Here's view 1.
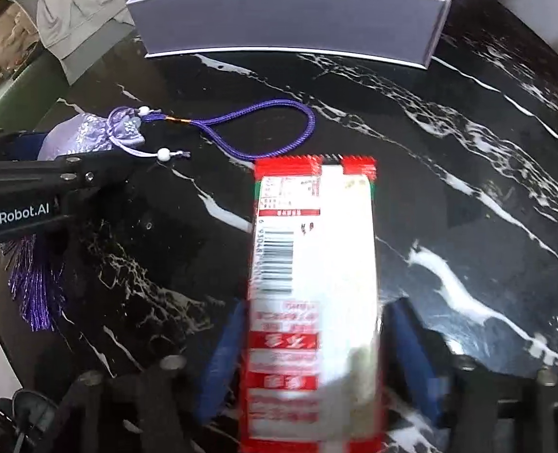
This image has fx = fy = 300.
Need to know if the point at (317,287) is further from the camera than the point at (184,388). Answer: Yes
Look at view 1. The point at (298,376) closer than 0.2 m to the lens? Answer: Yes
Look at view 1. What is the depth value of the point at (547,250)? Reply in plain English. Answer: The distance between the camera and the point at (547,250) comes out to 0.116 m.
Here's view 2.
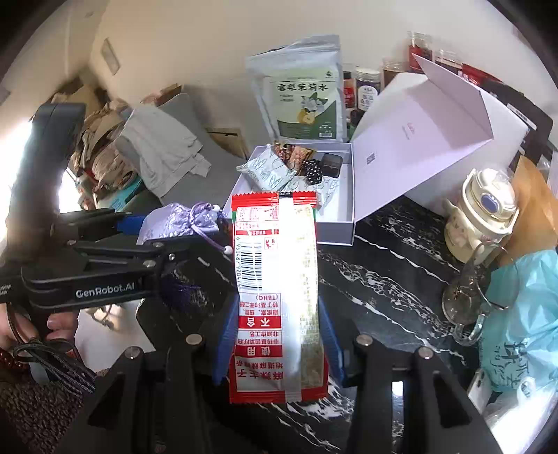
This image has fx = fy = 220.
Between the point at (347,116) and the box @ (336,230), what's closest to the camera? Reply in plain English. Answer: Of the point at (347,116) and the box @ (336,230), the lower depth value goes to the box @ (336,230).
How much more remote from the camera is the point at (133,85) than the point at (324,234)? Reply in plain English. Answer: With the point at (324,234) set to zero depth, the point at (133,85) sits at 0.768 m.
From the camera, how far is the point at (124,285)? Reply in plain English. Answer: The depth of the point at (124,285) is 0.085 m.
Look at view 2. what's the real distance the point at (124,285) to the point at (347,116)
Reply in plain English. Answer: Measured in 3D, the distance from the point at (124,285) to the point at (347,116) is 0.619 m.
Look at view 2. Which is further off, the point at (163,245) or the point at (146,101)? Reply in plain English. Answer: Between the point at (163,245) and the point at (146,101), the one lying at greater depth is the point at (146,101).
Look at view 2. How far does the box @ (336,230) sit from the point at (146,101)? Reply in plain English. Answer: The straight-line distance between the point at (146,101) and the box @ (336,230) is 1.285 m.
